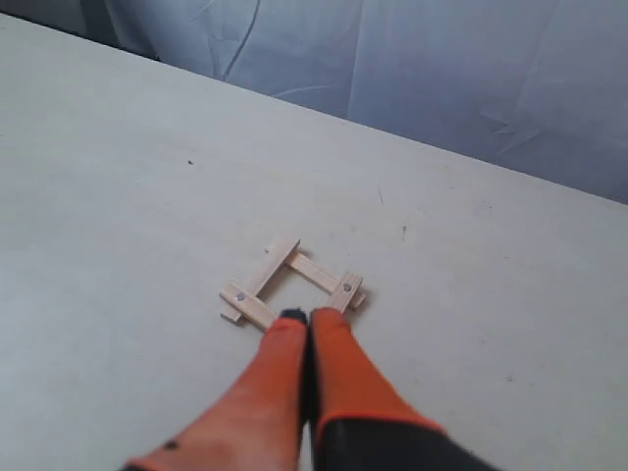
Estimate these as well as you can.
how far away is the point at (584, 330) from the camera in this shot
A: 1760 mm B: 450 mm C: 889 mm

B

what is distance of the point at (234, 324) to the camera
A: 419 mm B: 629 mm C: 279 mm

A

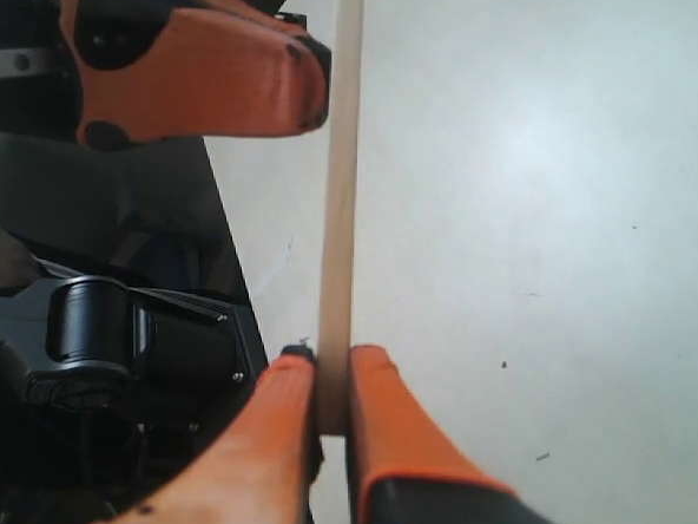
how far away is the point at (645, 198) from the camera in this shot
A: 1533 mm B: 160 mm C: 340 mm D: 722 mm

C

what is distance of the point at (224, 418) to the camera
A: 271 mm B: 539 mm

B

